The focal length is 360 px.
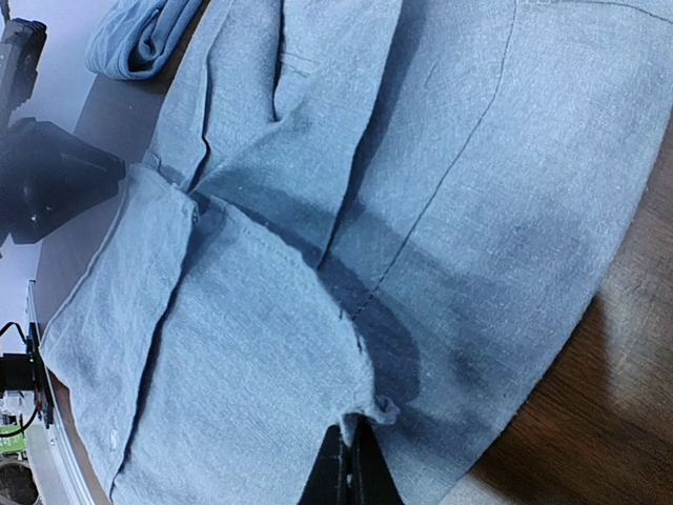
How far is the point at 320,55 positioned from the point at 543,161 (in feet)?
0.366

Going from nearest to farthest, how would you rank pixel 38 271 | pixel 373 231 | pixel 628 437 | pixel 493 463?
pixel 628 437 < pixel 493 463 < pixel 373 231 < pixel 38 271

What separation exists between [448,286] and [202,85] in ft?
0.632

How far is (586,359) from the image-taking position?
82 millimetres

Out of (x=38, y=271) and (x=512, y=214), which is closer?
(x=512, y=214)

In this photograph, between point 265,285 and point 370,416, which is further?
point 265,285

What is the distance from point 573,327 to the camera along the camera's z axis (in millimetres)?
87

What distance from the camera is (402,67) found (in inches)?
4.78

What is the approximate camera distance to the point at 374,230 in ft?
0.403

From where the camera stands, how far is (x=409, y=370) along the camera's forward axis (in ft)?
0.352

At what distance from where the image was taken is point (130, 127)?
27.6 centimetres

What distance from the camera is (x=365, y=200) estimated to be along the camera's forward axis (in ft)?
0.412

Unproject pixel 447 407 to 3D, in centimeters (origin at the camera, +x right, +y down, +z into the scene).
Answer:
(3.3, 4.9, 10.0)

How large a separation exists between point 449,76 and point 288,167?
75mm

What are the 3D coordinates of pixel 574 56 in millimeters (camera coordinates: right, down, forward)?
(79, -66, 91)

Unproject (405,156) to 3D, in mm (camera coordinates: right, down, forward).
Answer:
(22, -32, 119)

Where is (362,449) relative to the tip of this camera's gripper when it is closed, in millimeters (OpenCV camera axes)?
(3, -7, -16)

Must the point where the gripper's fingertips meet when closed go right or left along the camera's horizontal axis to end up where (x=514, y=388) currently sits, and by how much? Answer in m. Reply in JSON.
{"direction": "right", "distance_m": 0.050}

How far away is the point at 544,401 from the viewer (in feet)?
0.286

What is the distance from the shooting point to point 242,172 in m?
0.161

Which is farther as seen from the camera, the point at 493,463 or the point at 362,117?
the point at 362,117

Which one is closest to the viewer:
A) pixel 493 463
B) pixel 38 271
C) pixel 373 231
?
pixel 493 463

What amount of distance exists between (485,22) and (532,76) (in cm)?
2.9

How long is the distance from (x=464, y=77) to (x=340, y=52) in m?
0.059

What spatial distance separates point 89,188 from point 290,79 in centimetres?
15.2

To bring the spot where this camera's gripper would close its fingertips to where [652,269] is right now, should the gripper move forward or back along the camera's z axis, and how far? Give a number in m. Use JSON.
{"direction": "back", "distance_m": 0.018}

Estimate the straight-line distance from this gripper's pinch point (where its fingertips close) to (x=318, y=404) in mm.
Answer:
26
